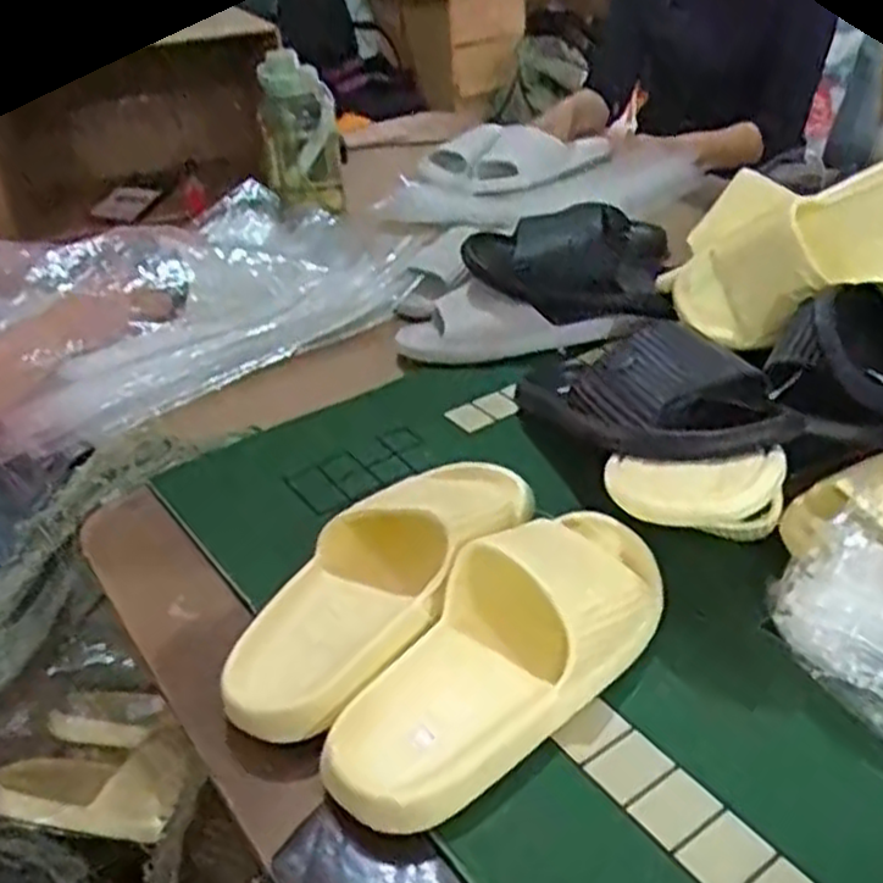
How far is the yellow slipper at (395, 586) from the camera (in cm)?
54.7
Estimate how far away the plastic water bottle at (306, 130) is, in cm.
122.5
